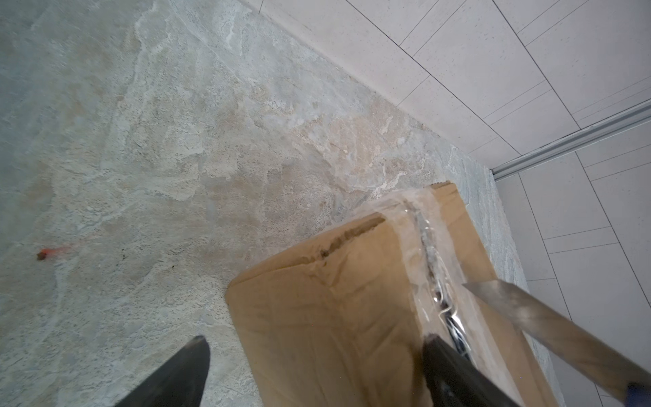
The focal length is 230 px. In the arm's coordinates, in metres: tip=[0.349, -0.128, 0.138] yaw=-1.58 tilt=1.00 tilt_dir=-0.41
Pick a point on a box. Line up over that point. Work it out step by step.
Box: at (335, 308)
Going straight down, the gripper lands at: (312, 348)
Offset right in the picture ≈ -0.006 m, ignoring height (the point only appears right of the landing spot because of the viewpoint)
Offset up in the picture ≈ 0.013 m
Picture right, in the arm's axes = (cos(yaw), sin(yaw)) = (cos(-1.58), sin(-1.58)) = (-0.009, -1.000)
Picture up, in the arm's axes = (-sin(yaw), cos(yaw)) = (1.000, -0.009)
Move = offset right × picture right + offset up × picture up = -0.006 × (-0.009, -1.000) + 0.013 × (1.000, -0.009) = (0.013, 0.006) m
Goal = tip + move = (0.349, -0.128) + (0.013, 0.006) = (0.362, -0.122) m
Length of the move = √(0.013² + 0.006²) = 0.014 m
Already lined up (within 0.02 m)? 0.014 < 0.02, so yes
